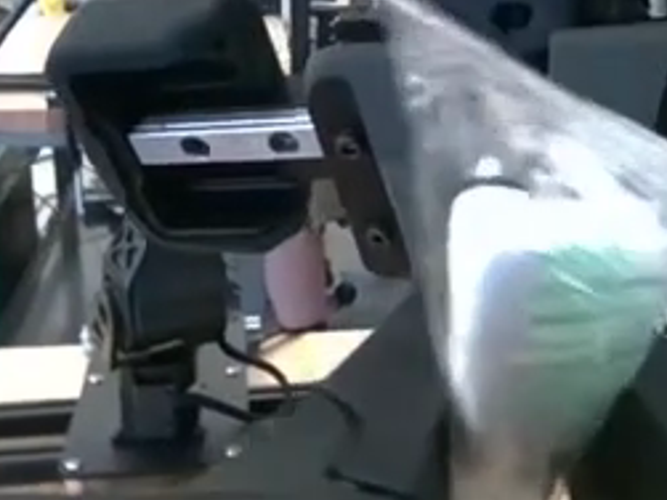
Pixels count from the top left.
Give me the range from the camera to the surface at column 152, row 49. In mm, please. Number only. 164
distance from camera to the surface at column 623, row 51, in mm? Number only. 134
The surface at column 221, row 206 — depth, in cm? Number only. 21
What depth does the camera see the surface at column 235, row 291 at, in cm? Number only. 80
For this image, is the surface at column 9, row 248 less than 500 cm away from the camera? Yes.
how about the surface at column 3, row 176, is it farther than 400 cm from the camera No.
